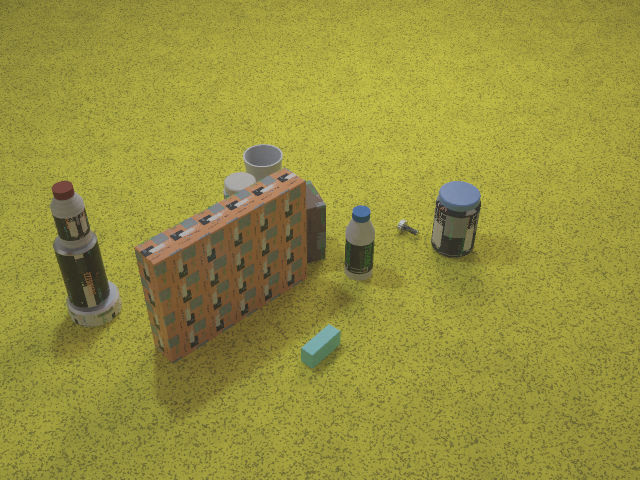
What's the camera depth reading for the jar located at x=456, y=219?
1.32 m

Determine the distance from the jar located at x=456, y=219 to the bottle located at x=70, y=216.
0.63 m

For this image, determine the depth of the bottle located at x=70, y=216.
1.13 m

How far from the camera would you say pixel x=230, y=213 is?
1.14 m

What's the range from the camera to the can located at x=83, y=273?
1.19 m

Quick check: how far is the can located at x=83, y=273 from pixel x=231, y=282?
0.23 m

What's the length of the vector from pixel x=447, y=104 to pixel x=368, y=223?
0.62 m

